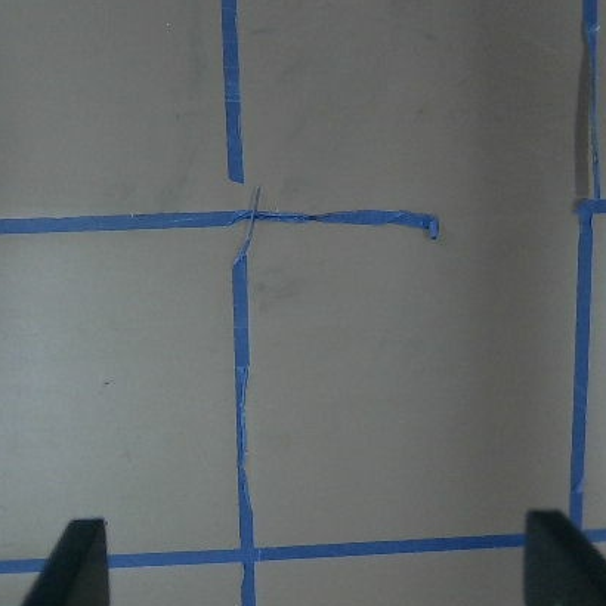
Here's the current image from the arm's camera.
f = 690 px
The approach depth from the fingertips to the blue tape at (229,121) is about 30.3cm.
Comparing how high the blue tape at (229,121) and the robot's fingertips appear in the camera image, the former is higher.
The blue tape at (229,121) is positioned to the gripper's left.
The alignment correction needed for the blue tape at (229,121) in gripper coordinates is 3.5cm left and 13.2cm up.
